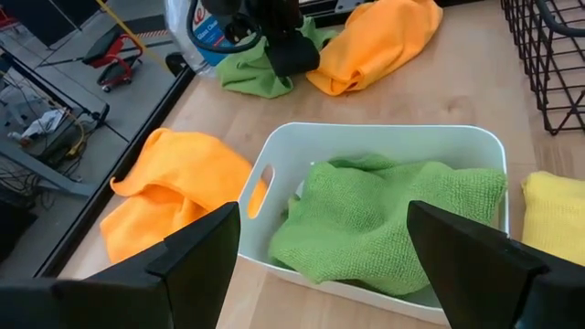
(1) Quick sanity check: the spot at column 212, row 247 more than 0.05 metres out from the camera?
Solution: yes
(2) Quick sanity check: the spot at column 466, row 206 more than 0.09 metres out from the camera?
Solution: yes
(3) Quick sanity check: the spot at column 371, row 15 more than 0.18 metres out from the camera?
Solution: yes
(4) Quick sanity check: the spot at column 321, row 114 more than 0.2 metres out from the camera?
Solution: yes
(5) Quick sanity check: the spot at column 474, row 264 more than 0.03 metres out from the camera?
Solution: yes
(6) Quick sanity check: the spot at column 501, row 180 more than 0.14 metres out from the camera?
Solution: yes
